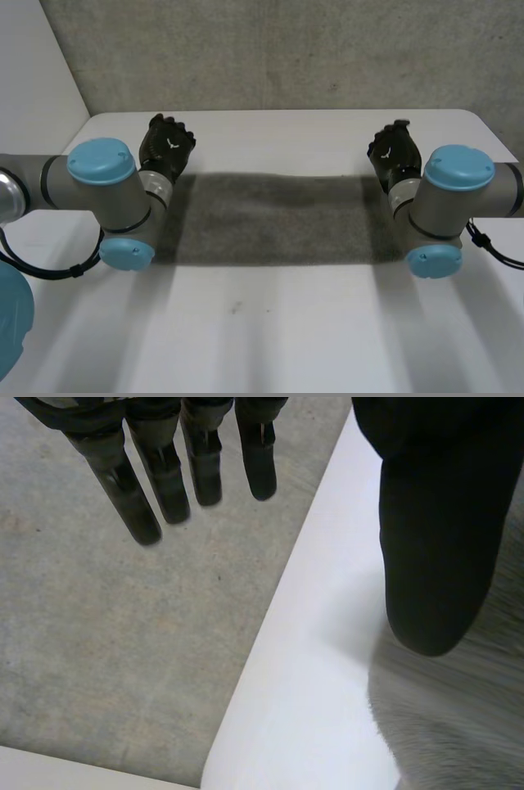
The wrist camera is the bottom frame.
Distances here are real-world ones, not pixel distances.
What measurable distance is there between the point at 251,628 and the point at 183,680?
14.5cm

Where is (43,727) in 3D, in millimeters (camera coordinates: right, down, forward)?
(-343, 206, 499)

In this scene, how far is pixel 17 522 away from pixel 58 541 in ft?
0.19

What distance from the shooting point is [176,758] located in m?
0.56

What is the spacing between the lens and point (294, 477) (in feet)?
1.82

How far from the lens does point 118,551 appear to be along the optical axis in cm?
49.7

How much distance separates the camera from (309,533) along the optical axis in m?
0.53

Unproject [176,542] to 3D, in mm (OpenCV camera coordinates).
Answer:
(-139, -87, 516)

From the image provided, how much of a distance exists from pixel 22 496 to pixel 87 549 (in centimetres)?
11.1

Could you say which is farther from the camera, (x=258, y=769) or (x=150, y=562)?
(x=150, y=562)

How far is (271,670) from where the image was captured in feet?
1.51

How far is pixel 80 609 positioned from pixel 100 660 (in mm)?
87

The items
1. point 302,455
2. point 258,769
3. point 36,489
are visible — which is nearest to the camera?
point 258,769

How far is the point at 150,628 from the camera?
52.2 centimetres

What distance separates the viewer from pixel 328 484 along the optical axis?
53.0 cm

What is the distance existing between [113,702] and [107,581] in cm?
19.8

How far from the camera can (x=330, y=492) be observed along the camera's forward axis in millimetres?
510

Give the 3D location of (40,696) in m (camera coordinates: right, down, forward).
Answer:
(-0.344, 0.155, 0.492)

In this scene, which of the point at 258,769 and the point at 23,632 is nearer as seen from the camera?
the point at 258,769

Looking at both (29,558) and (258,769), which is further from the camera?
(29,558)

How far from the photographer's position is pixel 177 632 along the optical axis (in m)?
0.53

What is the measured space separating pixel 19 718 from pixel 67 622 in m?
0.17

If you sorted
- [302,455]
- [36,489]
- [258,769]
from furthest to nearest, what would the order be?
[302,455], [36,489], [258,769]
